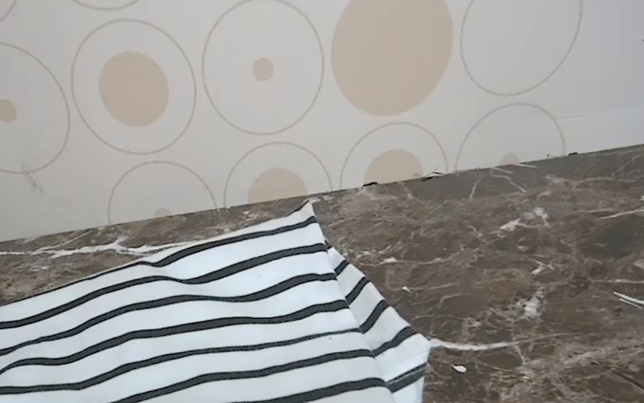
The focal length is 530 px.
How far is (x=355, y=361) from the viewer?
8.76 inches

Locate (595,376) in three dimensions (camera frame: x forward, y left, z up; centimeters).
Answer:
(27.3, -13.6, -8.4)

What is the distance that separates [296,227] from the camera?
0.947 feet

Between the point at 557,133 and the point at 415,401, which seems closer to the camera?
the point at 415,401

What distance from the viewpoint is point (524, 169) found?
1.568 feet

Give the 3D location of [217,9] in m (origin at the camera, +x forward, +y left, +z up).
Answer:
(0.442, 0.087, 0.141)

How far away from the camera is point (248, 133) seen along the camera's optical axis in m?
0.485

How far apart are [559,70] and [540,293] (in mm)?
252

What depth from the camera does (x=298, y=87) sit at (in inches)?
18.84

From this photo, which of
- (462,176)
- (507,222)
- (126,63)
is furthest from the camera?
(462,176)

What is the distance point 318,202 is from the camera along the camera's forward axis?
0.456 metres

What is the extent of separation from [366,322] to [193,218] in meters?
0.239

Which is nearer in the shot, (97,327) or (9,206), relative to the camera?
(97,327)

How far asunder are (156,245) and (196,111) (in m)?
0.120

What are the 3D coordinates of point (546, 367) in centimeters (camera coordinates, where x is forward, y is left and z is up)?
(28.0, -11.6, -8.2)

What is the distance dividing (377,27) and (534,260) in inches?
8.82

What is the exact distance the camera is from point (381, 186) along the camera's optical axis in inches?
18.60

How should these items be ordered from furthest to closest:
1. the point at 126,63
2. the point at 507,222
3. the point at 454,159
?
the point at 454,159, the point at 126,63, the point at 507,222

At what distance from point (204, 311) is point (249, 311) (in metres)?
0.022

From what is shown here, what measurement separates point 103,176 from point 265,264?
27.2cm

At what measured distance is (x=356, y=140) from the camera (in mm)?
506

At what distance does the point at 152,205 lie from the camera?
49.3cm

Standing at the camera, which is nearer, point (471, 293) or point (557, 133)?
point (471, 293)
